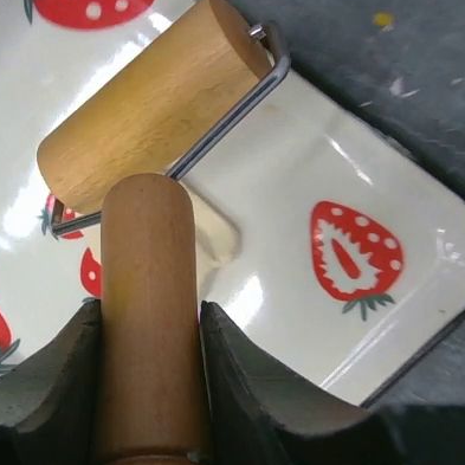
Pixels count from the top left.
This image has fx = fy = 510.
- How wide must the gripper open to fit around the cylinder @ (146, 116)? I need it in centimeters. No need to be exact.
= 4
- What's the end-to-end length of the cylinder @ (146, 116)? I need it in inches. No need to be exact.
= 4
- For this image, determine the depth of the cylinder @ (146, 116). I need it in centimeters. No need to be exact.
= 18
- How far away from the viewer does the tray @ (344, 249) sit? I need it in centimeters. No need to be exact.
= 28
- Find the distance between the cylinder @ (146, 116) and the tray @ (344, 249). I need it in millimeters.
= 152
